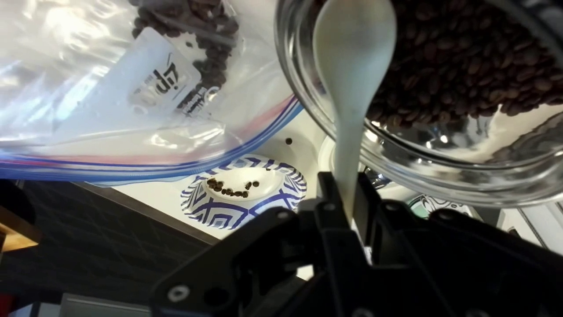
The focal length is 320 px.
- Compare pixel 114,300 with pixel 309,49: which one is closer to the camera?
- pixel 309,49
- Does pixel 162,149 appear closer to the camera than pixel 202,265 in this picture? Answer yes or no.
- no
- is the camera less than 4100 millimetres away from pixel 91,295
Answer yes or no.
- yes
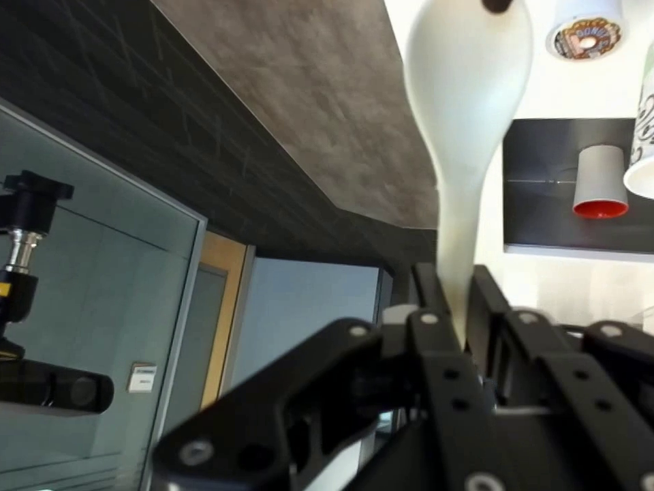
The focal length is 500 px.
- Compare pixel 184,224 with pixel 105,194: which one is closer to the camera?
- pixel 105,194
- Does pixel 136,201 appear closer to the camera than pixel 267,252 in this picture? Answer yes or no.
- yes
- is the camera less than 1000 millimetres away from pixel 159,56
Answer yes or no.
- no
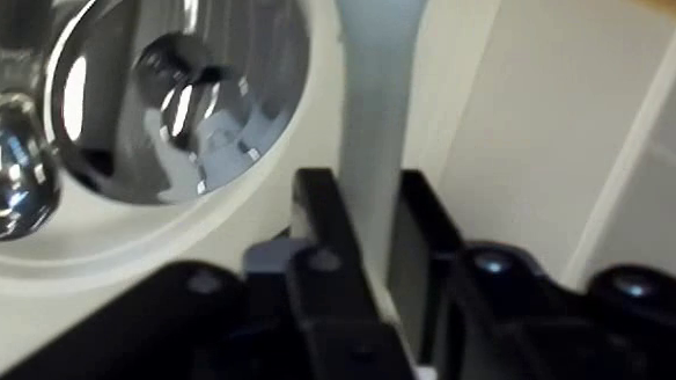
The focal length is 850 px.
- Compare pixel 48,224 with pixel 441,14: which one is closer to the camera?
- pixel 48,224
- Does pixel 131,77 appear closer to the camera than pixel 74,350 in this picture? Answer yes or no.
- no
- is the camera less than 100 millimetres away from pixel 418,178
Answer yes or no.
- no
